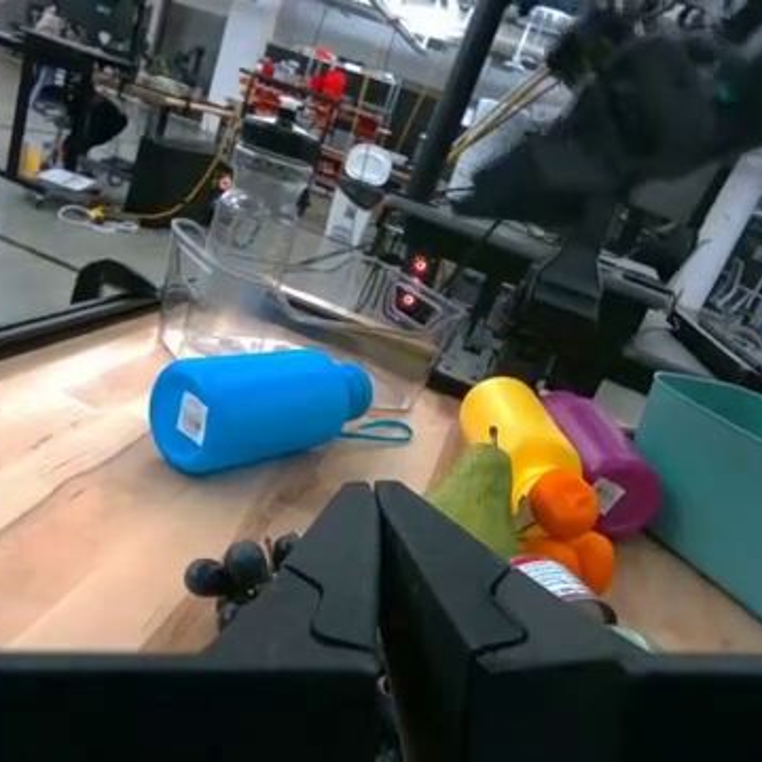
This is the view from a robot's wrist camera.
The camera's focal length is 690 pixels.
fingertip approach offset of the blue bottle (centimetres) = 31.0
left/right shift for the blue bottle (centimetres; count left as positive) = 5.2
